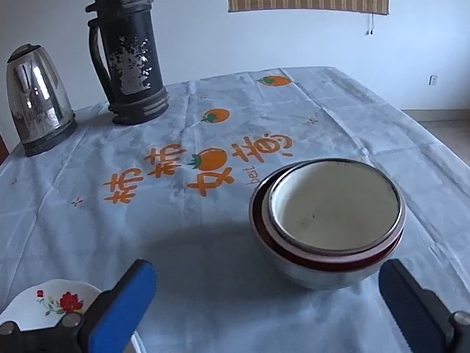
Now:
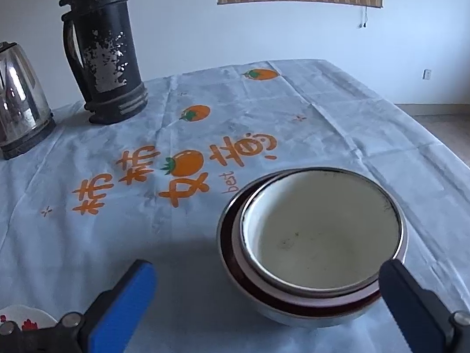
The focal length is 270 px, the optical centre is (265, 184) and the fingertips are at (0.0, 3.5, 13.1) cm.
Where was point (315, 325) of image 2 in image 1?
[333, 285]
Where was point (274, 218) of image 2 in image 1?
[295, 200]
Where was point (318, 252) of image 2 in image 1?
[333, 230]
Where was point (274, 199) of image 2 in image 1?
[295, 183]
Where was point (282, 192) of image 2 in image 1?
[302, 178]
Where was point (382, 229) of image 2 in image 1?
[384, 209]
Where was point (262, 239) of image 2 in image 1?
[285, 217]
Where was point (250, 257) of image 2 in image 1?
[278, 226]
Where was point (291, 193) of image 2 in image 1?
[309, 179]
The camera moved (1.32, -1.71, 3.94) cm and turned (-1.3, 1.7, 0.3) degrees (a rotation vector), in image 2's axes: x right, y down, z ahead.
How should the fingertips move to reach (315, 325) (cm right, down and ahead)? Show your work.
In image 1: (333, 285)
Lens distortion: too large to triangulate
Depth by eye ≈ 13.7 cm
Right of the camera ≈ 2.9 cm
Down from the camera ≈ 8.0 cm
From the fingertips = (right, down, depth) - fingertips = (2.9, 8.0, 13.7) - (0.0, 3.5, 13.1) = (2.9, 4.5, 0.6) cm
Between the fingers? no
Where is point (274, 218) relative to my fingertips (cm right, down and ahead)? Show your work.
In image 1: (295, 200)
Lens distortion: small
With the camera's turn undone = (295, 200) rotated by (1.3, -1.7, -0.3) degrees = (287, 194)
Shift in y = 194 - 218 = -24 px
Pixels from centre = 194 - 184 = 10 px
Depth = (focal length * move down - pixels from centre * move ahead) / shift = (270 * (-1.71) - 10 * 3.94) / (-24) = (-461.7 - 39.4) / (-24) = -501.1 / (-24) = 20.9 cm
Right of the camera = (x - centre x) * depth / focal length = (274 - 265) * 20.9 / 270 = 0.7 cm
Down from the camera = (y - centre y) * depth / focal length = (218 - 184) * 20.9 / 270 = 2.6 cm
From the fingertips = (right, down, depth) - fingertips = (0.7, 2.6, 20.9) - (0.0, 3.5, 13.1) = (0.7, -0.9, 7.8) cm
Between the fingers? no
